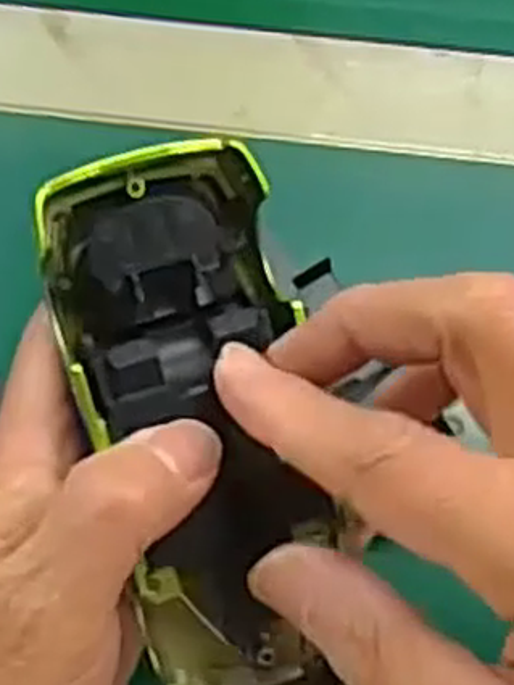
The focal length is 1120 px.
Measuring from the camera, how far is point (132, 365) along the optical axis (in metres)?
0.246

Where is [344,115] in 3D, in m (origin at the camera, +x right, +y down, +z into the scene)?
(0.029, -0.076, 0.392)

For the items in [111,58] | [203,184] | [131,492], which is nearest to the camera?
[131,492]

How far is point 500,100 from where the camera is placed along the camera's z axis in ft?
1.304

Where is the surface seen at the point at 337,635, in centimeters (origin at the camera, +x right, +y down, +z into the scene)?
(1.6, 5.7, 21.6)

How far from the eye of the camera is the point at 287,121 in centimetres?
39.2

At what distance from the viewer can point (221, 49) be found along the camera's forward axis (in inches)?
15.61

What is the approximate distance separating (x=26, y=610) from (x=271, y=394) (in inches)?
2.59

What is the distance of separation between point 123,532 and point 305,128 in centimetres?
20.9

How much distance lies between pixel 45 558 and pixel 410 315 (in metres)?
0.086

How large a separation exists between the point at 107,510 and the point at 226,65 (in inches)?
8.63

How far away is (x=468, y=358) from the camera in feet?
0.701

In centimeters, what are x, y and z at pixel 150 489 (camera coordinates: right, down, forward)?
(-2.2, 3.0, 22.5)

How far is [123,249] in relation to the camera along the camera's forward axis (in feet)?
0.817

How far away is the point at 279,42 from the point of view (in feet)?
1.305

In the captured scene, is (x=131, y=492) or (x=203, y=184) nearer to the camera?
(x=131, y=492)

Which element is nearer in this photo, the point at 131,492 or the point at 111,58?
the point at 131,492

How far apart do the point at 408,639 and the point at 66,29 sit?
0.268 m

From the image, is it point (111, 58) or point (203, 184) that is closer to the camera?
point (203, 184)

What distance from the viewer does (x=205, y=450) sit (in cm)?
24.1

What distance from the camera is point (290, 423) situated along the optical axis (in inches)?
8.80

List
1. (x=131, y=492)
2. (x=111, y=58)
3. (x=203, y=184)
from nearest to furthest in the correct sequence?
1. (x=131, y=492)
2. (x=203, y=184)
3. (x=111, y=58)

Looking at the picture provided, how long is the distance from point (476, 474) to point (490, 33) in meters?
0.281
